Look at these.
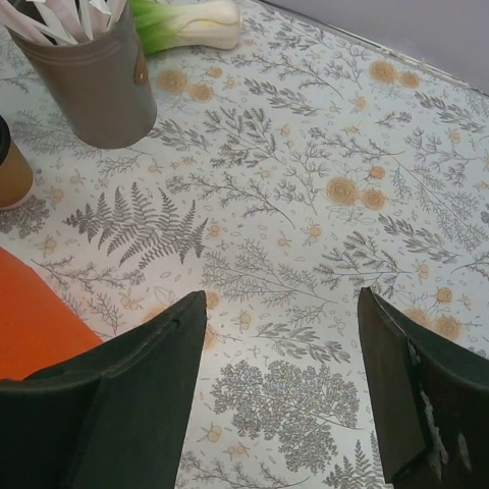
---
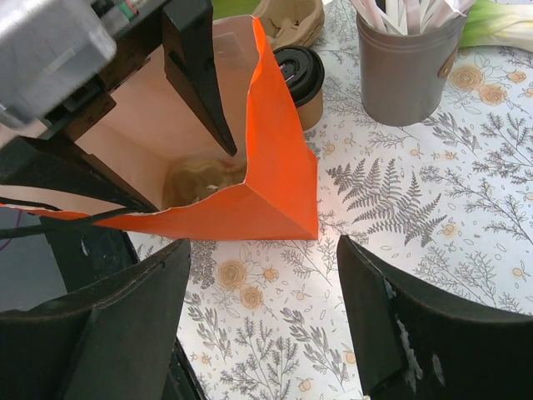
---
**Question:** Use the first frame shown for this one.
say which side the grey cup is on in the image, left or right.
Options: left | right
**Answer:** left

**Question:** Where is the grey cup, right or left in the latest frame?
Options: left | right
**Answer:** right

